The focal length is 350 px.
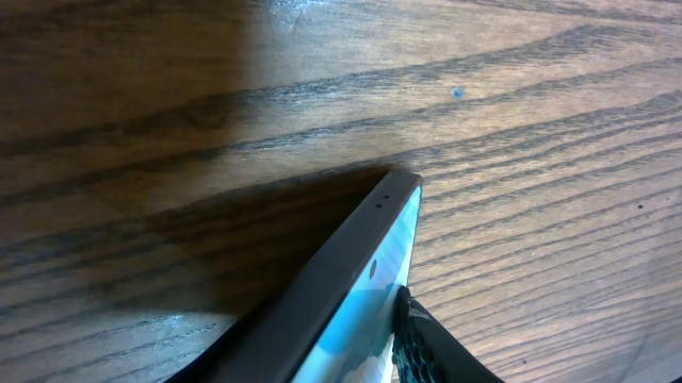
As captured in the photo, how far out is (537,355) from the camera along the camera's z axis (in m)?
0.170

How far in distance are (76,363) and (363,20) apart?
10.4 centimetres

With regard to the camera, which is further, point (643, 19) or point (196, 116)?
point (643, 19)

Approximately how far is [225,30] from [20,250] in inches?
2.32

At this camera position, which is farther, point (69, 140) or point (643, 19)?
point (643, 19)

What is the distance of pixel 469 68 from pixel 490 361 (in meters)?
0.133

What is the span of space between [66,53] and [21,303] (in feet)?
0.175

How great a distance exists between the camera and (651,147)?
5.02 inches

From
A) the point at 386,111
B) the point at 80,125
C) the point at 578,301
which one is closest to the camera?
the point at 80,125

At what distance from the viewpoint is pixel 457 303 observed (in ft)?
0.414

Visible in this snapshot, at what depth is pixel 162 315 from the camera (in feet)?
0.278

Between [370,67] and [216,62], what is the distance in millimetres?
32

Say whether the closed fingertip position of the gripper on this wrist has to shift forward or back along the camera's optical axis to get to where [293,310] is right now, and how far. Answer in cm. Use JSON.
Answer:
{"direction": "back", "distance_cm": 4.1}

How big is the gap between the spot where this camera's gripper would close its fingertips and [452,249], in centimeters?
4.3

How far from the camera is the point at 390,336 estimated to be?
8.6 centimetres

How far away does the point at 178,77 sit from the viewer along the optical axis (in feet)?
0.210

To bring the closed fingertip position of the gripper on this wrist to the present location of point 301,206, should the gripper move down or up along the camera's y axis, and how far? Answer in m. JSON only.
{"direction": "up", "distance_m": 0.030}

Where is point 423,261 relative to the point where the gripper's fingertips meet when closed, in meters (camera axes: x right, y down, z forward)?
(0.027, -0.012, 0.015)

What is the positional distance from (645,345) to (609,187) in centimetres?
16.1

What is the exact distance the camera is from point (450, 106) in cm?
8.8

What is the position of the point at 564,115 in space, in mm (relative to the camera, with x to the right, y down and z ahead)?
(67, -23, 104)

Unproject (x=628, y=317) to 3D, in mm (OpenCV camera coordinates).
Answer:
(159, 70, 190)

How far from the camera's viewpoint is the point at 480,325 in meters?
0.138

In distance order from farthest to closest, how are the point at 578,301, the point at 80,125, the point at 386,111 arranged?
the point at 578,301 → the point at 386,111 → the point at 80,125

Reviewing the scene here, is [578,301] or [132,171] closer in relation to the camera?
[132,171]

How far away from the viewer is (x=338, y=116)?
7.9 cm

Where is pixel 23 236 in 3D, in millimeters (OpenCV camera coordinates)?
(-62, 9, 67)
